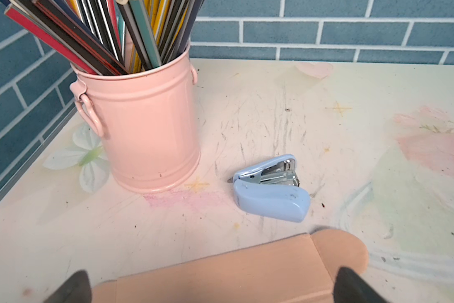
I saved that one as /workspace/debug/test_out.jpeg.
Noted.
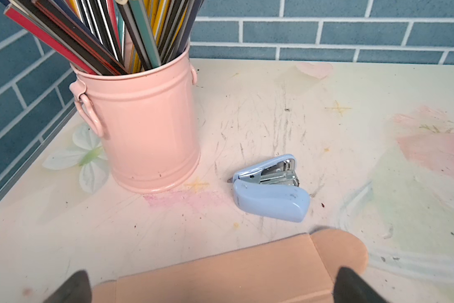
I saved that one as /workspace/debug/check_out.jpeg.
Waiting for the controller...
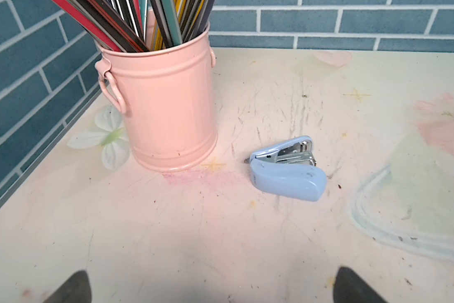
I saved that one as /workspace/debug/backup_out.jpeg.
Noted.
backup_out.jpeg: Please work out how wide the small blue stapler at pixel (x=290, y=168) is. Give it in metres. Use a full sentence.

The estimated width of the small blue stapler at pixel (x=290, y=168) is 0.053 m.

